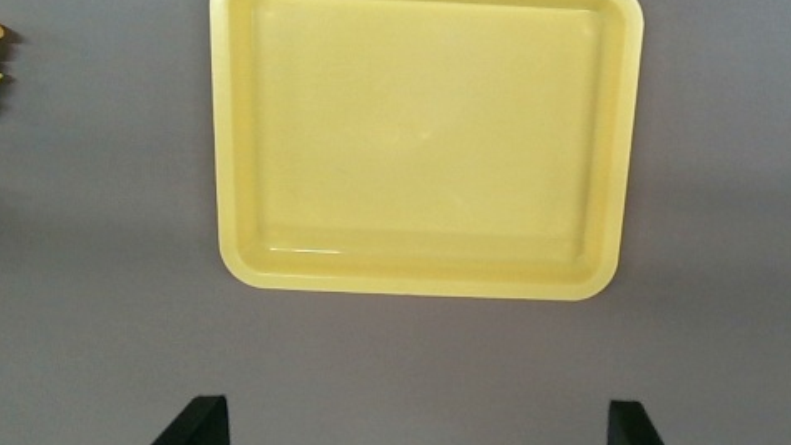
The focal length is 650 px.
Identify whether the yellow tray seen at [422, 120] is left or right of the gripper in the image.
Options: left | right
left
How far must you still advance to be level with the yellow tray seen at [422, 120]?
Options: 0.212 m | 0.117 m | 0.386 m
0.386 m
